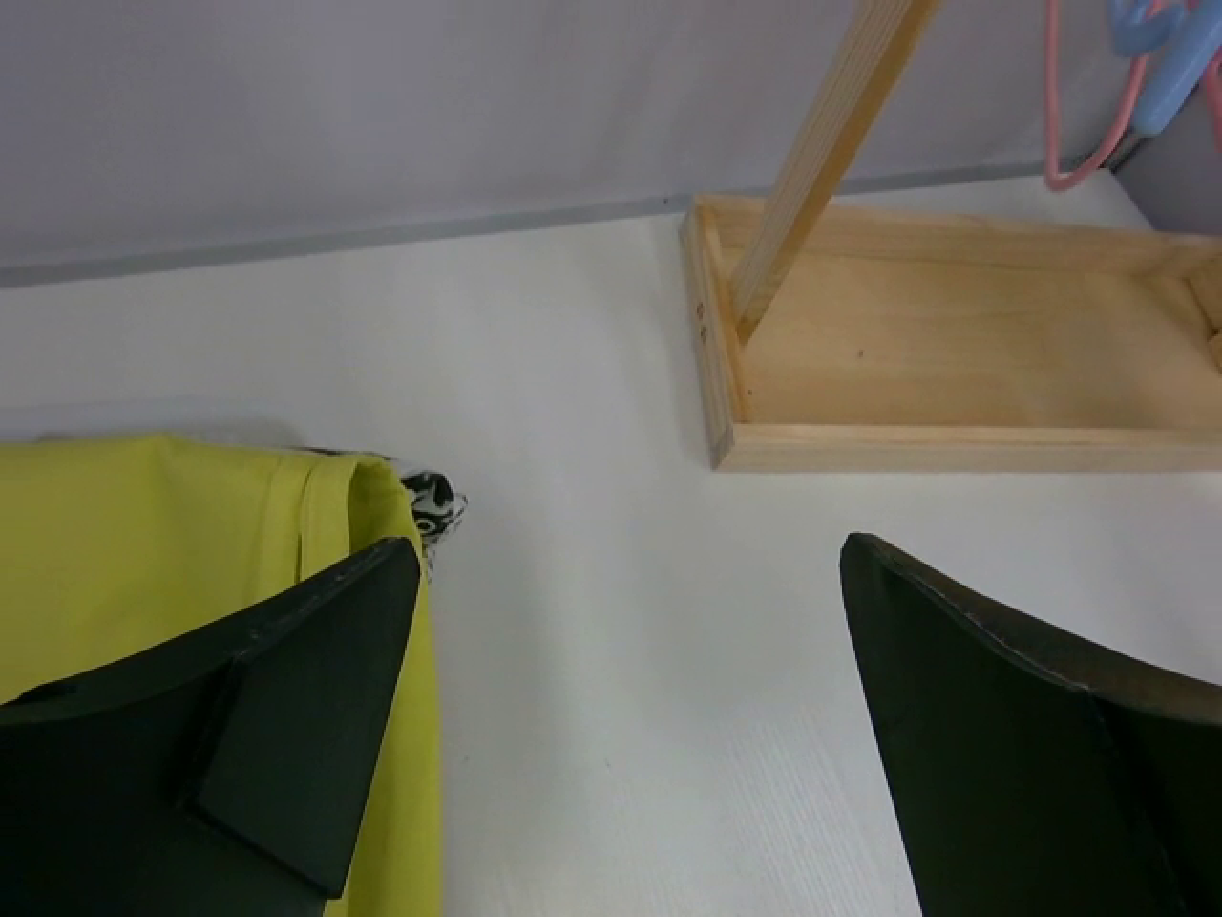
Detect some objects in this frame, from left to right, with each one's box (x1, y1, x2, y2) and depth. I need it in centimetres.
yellow cloth: [0, 436, 441, 917]; 26.4 cm
black and white cloth: [388, 458, 468, 579]; 32.6 cm
wooden box: [684, 197, 1222, 472]; 65.6 cm

